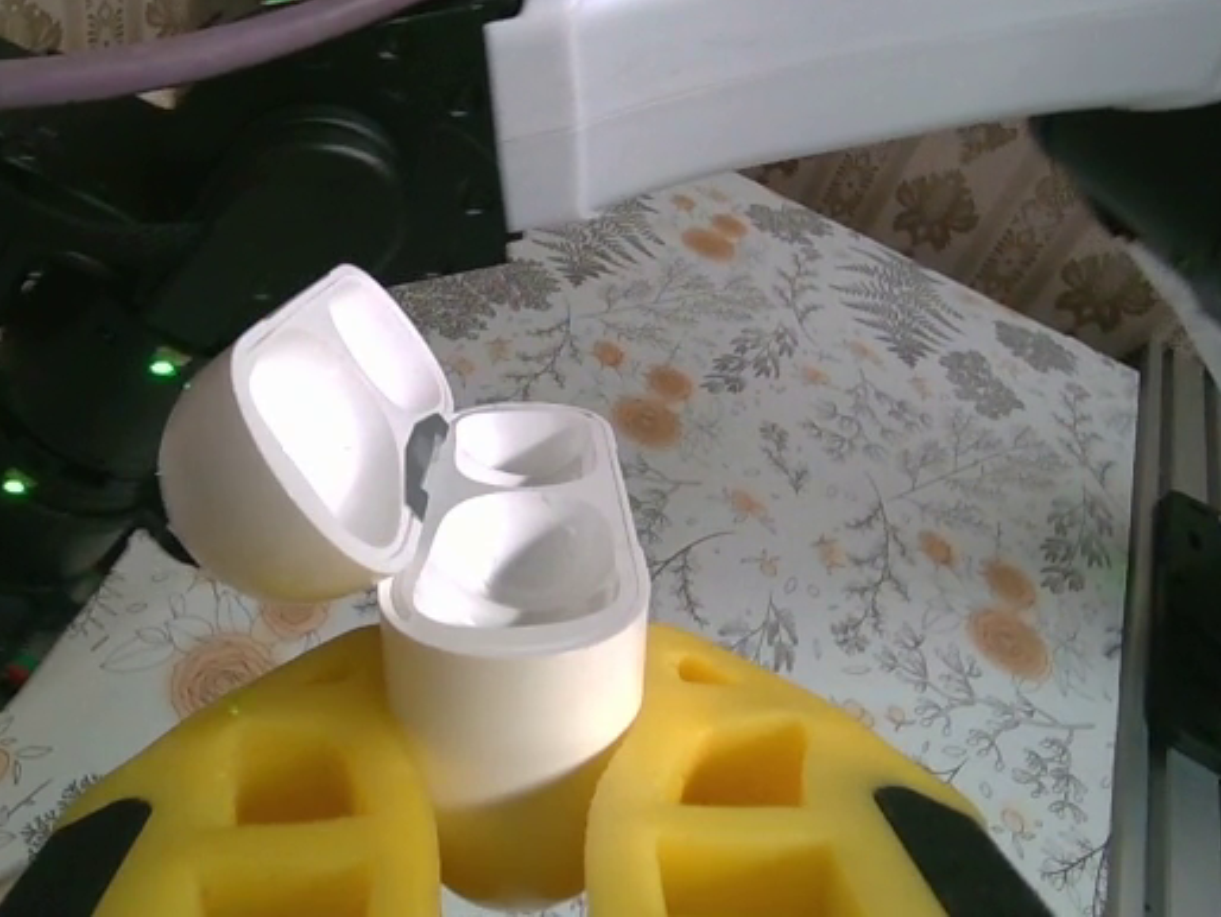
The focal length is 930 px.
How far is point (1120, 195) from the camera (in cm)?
26.0
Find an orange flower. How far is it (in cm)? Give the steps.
Location: (229, 661)
Edge pixels: (173, 691), (258, 644)
Size in the image = √((258 - 173)² + (691 - 644)²) = 97 px
Actual size ≈ 3.4 cm
Distance = focal length · actual size / size in the image = 930 · 3.4 / 97 = 32.6 cm
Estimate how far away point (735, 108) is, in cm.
19.4
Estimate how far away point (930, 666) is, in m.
0.419
